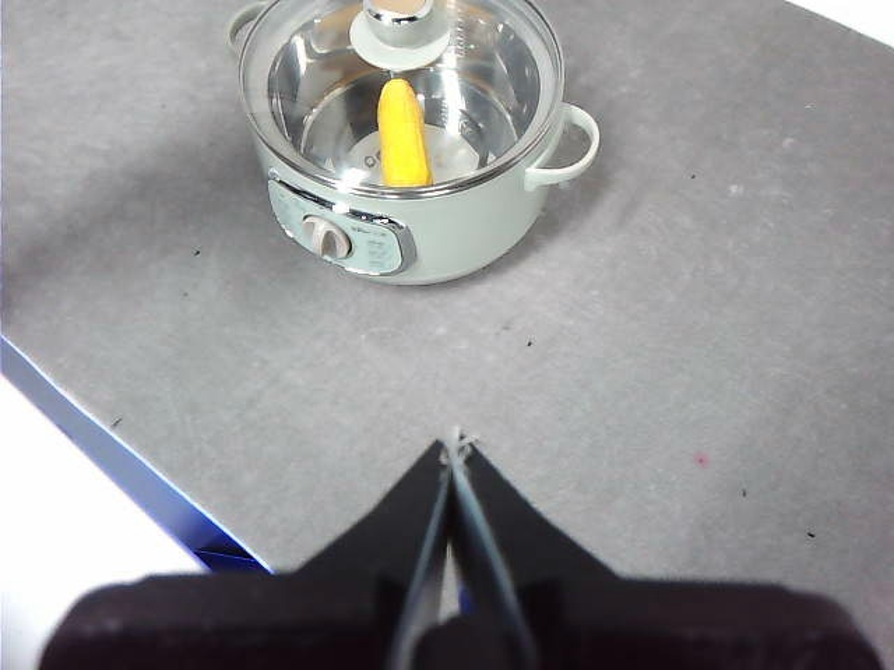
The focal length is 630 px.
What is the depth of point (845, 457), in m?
0.485
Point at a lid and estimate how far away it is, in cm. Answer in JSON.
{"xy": [479, 62], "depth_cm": 53.3}
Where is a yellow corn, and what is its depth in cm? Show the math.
Position in the image: (401, 126)
Edge pixels: (380, 136), (422, 130)
Apparent size = √((422 - 380)² + (136 - 130)²) = 42 px
Actual size ≈ 3.4 cm
Distance = focal length × actual size / apparent size = 630 × 3.4 / 42 = 51.0 cm
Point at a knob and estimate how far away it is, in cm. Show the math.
Position in the image: (330, 243)
Edge pixels: (304, 228), (350, 251)
Apparent size = √((350 - 304)² + (251 - 228)²) = 51 px
Actual size ≈ 3.7 cm
Distance = focal length × actual size / apparent size = 630 × 3.7 / 51 = 45.7 cm
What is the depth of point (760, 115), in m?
0.633
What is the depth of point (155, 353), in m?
0.512
